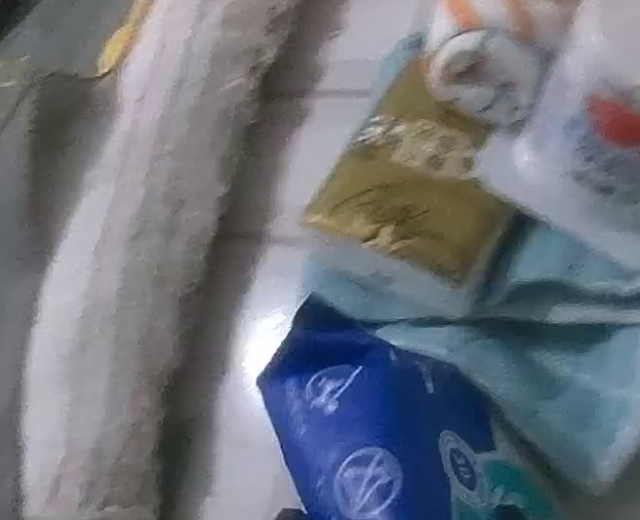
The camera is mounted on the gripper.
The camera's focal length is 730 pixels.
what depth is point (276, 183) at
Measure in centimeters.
Point (276, 183) sits about 33 centimeters away.
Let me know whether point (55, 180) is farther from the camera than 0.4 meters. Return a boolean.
False
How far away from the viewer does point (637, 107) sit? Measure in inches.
About 6 inches from the camera.
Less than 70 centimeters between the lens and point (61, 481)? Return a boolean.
True
